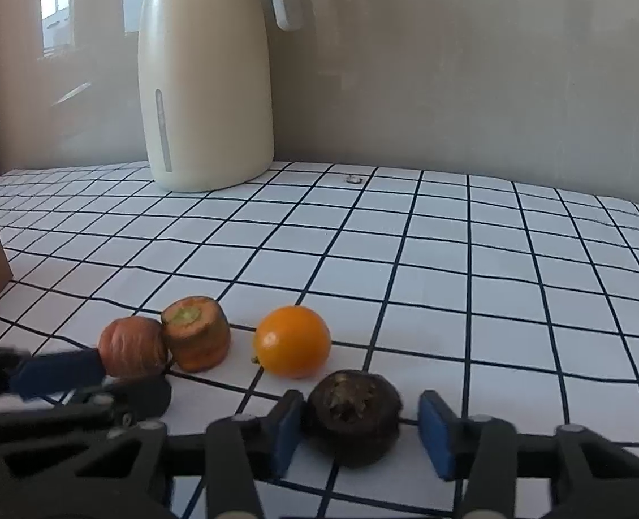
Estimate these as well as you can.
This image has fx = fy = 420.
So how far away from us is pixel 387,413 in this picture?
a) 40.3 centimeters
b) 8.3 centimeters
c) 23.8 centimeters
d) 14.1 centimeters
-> d
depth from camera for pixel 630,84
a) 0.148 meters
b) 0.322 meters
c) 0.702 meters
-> b
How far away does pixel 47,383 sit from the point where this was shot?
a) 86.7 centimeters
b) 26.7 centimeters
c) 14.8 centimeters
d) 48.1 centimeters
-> c
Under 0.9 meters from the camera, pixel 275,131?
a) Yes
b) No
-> a
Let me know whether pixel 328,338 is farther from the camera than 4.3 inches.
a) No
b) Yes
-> b
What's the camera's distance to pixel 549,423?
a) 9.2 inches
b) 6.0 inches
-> b
